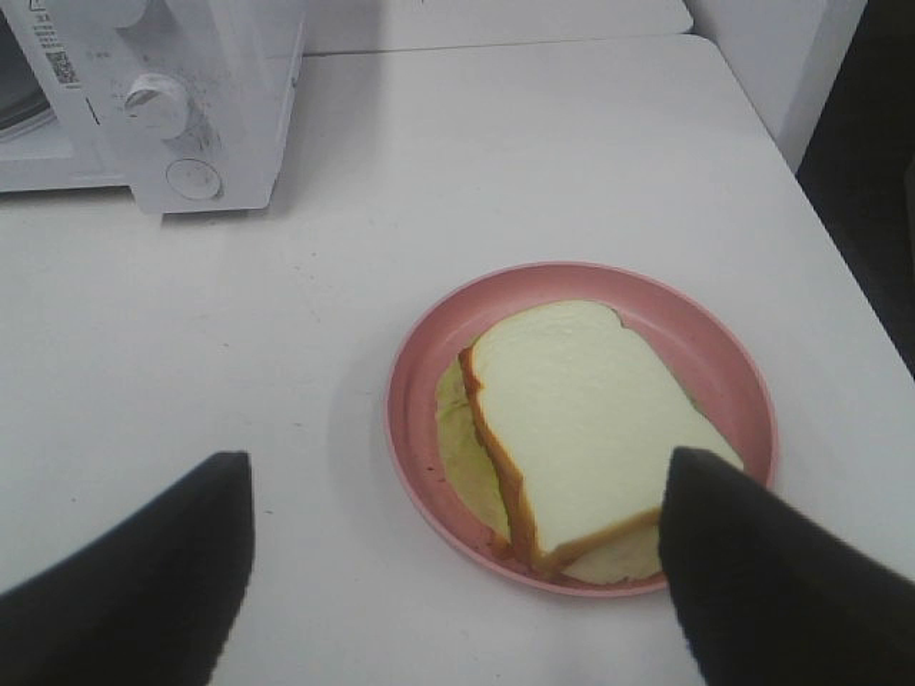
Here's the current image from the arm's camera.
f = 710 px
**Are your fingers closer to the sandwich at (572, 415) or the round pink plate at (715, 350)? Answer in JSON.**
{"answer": "sandwich"}

